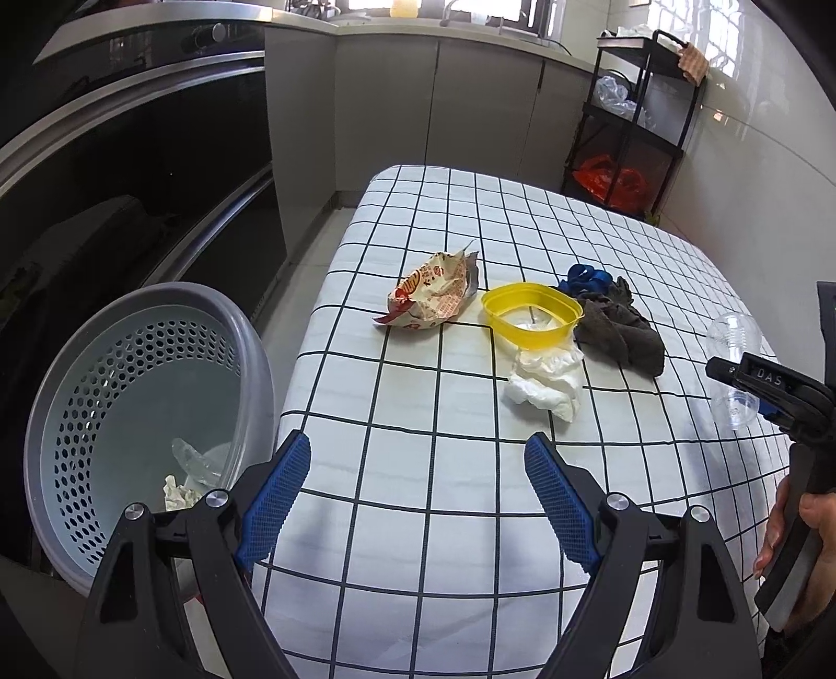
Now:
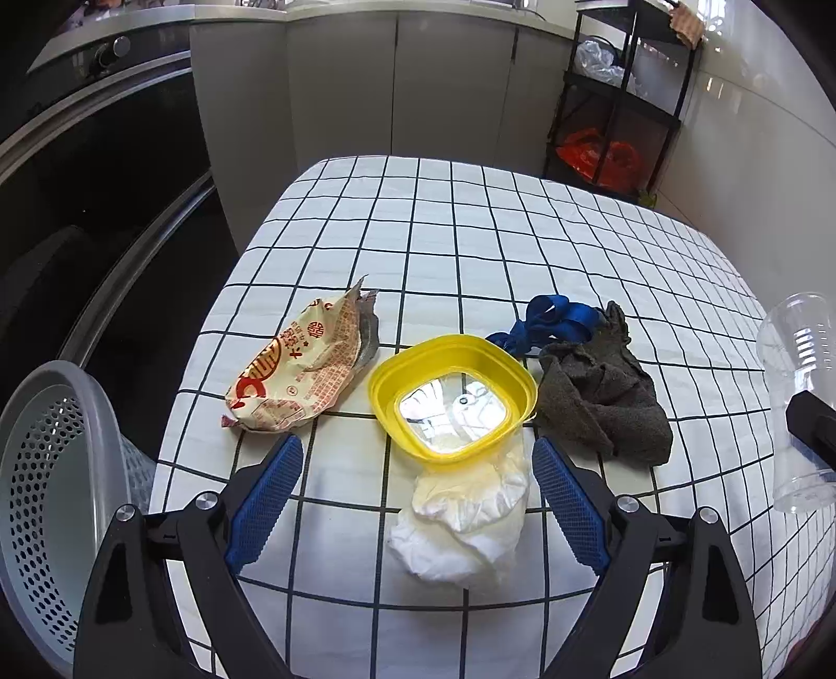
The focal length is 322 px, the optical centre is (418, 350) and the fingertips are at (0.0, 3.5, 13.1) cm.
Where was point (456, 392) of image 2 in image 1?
[527, 318]
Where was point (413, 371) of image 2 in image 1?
[503, 300]
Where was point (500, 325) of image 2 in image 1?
[550, 284]
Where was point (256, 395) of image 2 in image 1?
[406, 302]
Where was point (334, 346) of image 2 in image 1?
[453, 281]
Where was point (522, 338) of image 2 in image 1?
[566, 289]
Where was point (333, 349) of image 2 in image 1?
[452, 283]
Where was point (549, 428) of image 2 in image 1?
[588, 340]
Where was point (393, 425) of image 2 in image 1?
[498, 324]
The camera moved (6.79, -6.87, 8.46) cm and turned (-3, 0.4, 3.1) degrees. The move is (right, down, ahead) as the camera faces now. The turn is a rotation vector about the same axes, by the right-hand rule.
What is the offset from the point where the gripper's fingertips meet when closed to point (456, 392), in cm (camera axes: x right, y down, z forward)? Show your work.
Match in image 1: (527, 318)
Lens distortion: small
Corrected for the turn = (527, 318) rotated by (3, -0.4, -3.1) degrees = (523, 295)
Disparity in y = 295 - 392 = -97 px
Pixels from centre = 295 - 350 = -55 px
Depth = (focal length * move down - pixels from centre * move ahead) / disparity = (322 * (-6.87) - (-55) * 8.46) / (-97) = (-2212.14 - (-465.3)) / (-97) = -1746.84 / (-97) = 18.0 cm
Right of the camera = (x - centre x) * depth / focal length = (456 - 418) * 18.0 / 322 = 2.1 cm
Down from the camera = (y - centre y) * depth / focal length = (392 - 350) * 18.0 / 322 = 2.3 cm
Offset = (right, down, depth) - fingertips = (2.1, 2.3, 18.0) - (0.0, 3.5, 13.1) = (2.1, -1.2, 4.9) cm
Would the fingertips close on that exact spot? no
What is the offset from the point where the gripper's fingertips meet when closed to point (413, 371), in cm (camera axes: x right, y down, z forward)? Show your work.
Match in image 1: (503, 300)
Lens distortion: small
Corrected for the turn = (503, 300) rotated by (3, -0.4, -3.1) degrees = (498, 278)
Disparity in y = 278 - 371 = -93 px
Pixels from centre = 278 - 350 = -72 px
Depth = (focal length * move down - pixels from centre * move ahead) / disparity = (322 * (-6.87) - (-72) * 8.46) / (-93) = (-2212.14 - (-609.12)) / (-93) = -1603.02 / (-93) = 17.2 cm
Right of the camera = (x - centre x) * depth / focal length = (413 - 418) * 17.2 / 322 = -0.3 cm
Down from the camera = (y - centre y) * depth / focal length = (371 - 350) * 17.2 / 322 = 1.1 cm
Offset = (right, down, depth) - fingertips = (-0.3, 1.1, 17.2) - (0.0, 3.5, 13.1) = (-0.3, -2.4, 4.1) cm
Would the fingertips close on that exact spot? no
